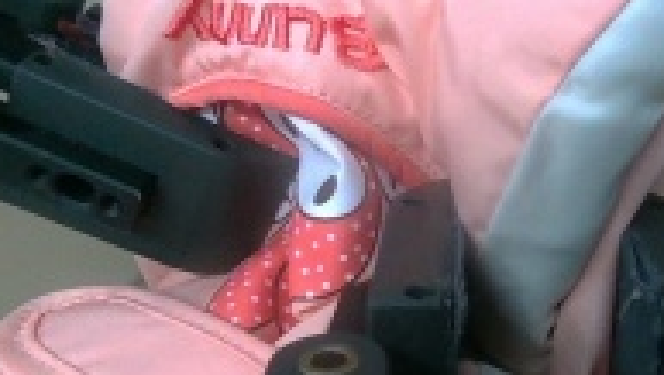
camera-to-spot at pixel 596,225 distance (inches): 3.3
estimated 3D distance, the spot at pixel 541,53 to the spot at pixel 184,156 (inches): 1.8
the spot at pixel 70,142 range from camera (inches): 4.5
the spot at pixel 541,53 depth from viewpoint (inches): 3.1
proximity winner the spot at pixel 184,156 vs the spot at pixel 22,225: spot at pixel 184,156
